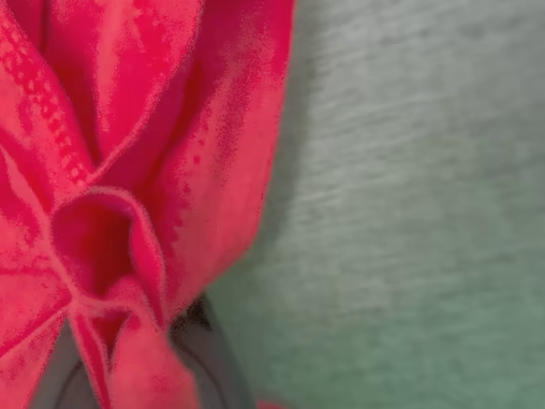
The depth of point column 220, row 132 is 4in.
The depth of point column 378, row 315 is 4in.
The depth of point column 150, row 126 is 3in.
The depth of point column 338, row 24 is 4in.
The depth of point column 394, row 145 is 4in.
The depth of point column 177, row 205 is 3in.
